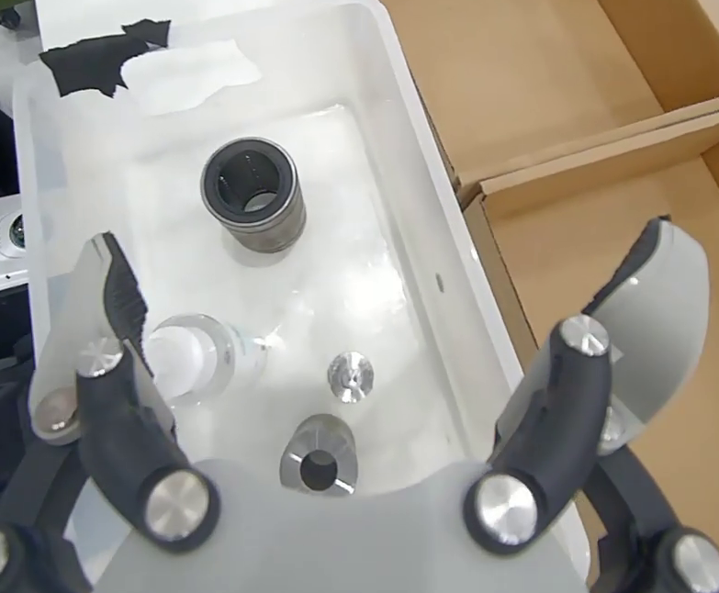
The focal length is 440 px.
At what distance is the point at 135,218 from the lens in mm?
288

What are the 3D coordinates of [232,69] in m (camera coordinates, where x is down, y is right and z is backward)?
(-0.131, -0.076, -0.235)

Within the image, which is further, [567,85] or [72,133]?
[567,85]

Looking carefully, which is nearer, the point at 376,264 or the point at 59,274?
the point at 59,274

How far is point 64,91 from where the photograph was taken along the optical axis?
212mm

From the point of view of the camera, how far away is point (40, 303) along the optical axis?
189mm

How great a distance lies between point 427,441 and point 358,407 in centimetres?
4.6

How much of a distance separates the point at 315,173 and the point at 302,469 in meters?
0.179

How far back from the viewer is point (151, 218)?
28.9 centimetres

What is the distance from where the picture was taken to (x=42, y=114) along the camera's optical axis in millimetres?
207

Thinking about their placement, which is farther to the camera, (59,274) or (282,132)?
(282,132)

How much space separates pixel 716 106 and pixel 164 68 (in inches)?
12.83

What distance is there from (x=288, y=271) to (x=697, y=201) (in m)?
0.294

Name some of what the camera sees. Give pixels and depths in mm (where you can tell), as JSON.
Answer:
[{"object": "small metal disc", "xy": [350, 376], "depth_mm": 285}, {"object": "clear plastic bin", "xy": [376, 13]}, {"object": "black-banded steel sleeve", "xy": [252, 198]}]

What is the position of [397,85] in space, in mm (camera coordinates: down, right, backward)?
(-105, 17, -207)

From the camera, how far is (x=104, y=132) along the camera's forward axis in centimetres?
26.2

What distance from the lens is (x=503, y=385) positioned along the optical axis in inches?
7.84

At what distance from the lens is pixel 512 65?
1.007ft
